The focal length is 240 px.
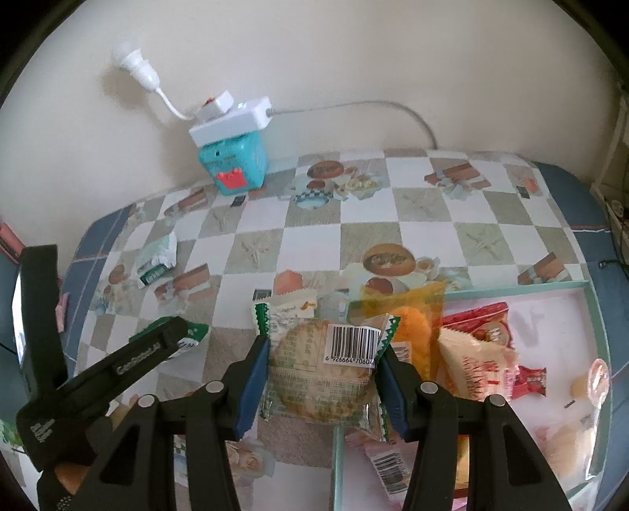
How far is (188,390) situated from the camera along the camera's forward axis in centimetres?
20.2

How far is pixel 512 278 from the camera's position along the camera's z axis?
19.7cm

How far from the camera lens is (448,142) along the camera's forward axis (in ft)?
1.012

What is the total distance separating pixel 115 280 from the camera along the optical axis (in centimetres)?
30.8

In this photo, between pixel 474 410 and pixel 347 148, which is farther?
pixel 347 148

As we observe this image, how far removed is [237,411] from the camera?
6.8cm

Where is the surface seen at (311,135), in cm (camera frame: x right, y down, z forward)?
(-1.1, -21.7, 32.5)

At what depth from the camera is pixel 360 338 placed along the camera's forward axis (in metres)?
0.103

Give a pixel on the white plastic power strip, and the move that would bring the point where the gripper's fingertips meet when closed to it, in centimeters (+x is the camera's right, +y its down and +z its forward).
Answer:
(230, 122), offset (-11.0, -22.9, 11.1)

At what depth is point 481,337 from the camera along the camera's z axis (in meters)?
0.145

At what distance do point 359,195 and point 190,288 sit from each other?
0.784 feet

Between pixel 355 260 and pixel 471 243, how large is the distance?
135mm

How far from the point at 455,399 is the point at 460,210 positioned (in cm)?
25.8

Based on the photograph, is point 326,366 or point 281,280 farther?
point 281,280

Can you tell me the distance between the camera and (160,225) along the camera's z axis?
1.150ft

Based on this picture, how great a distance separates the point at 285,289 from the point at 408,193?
0.632 ft

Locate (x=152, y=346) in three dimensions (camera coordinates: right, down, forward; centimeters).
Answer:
(-9.8, 4.1, 11.3)

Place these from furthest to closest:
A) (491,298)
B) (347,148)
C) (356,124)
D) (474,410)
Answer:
(347,148) > (356,124) > (491,298) > (474,410)
